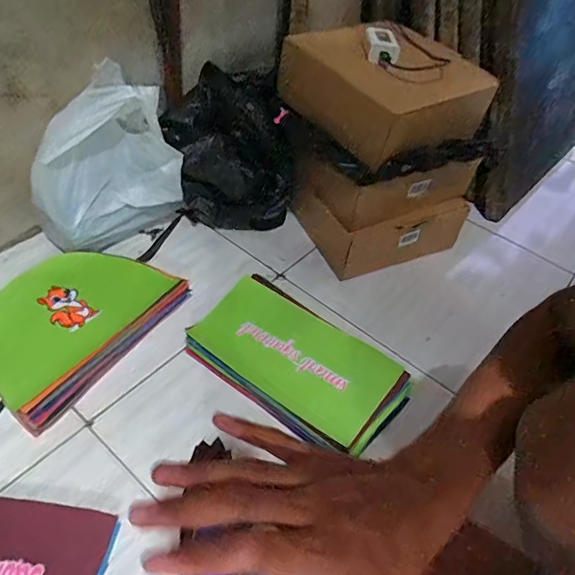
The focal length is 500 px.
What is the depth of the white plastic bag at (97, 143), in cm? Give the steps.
Endpoints: (106, 59), (106, 249)
True span ≈ 32.1 cm
Span in the image = 249 - 59 = 190 px
Depth = focal length × true span / span in the image = 500 × 32.1 / 190 = 84.5 cm
